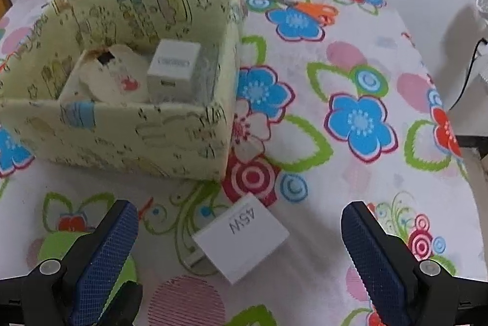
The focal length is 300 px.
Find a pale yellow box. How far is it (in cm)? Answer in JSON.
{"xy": [123, 132], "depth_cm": 19.1}
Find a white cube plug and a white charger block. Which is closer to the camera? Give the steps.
White cube plug: pixel (174, 73), depth ≈ 24.1 cm
White charger block: pixel (242, 236), depth ≈ 20.4 cm
Compare the depths: 20.4 < 24.1
Answer: white charger block
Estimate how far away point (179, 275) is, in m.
0.210
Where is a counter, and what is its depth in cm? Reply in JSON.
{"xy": [340, 162], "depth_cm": 26.8}
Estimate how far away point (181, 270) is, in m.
0.212
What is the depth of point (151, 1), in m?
0.274
